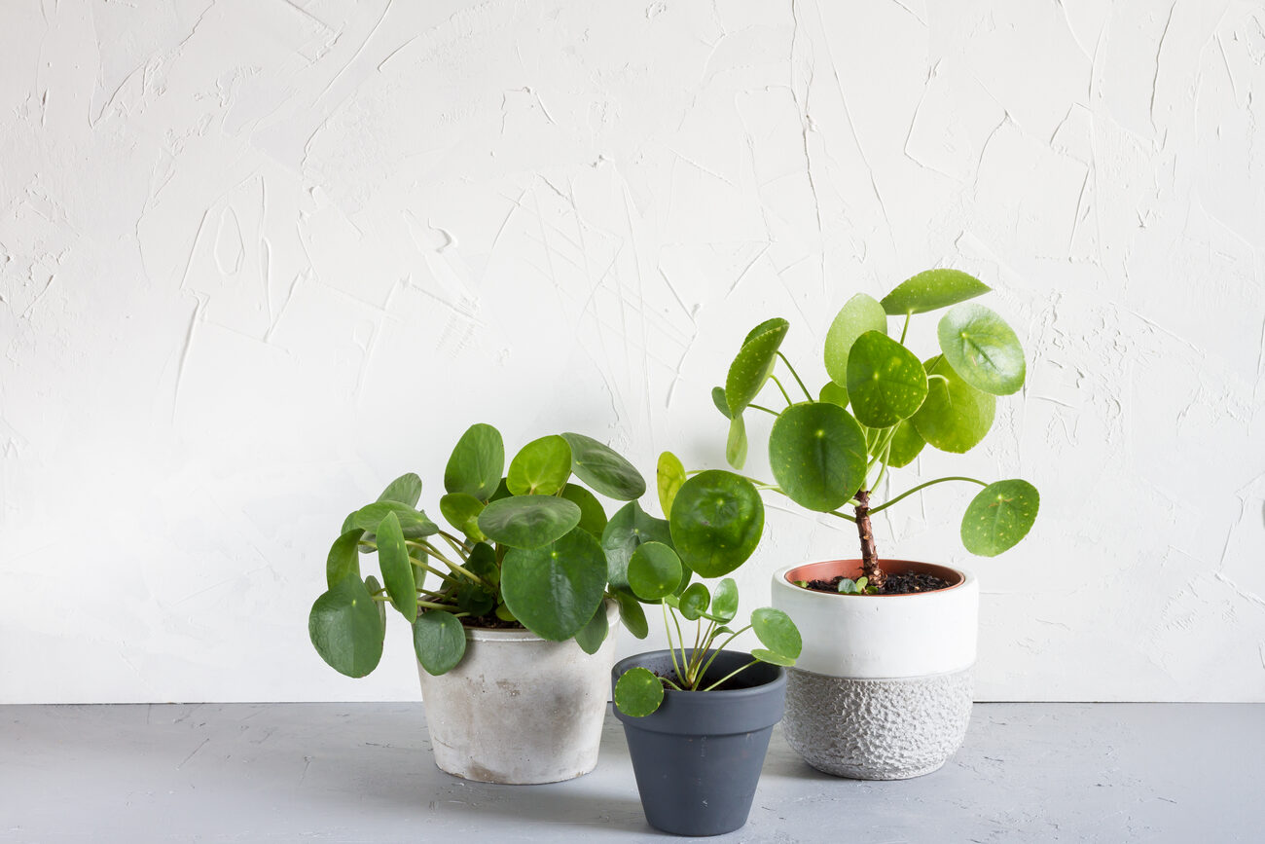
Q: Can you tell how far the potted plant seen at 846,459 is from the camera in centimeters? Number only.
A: 85.0
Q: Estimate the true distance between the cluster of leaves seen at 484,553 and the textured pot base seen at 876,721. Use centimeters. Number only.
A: 26.6
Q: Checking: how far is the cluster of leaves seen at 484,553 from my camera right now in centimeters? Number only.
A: 93.3
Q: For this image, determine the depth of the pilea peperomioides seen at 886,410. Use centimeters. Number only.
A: 85.3
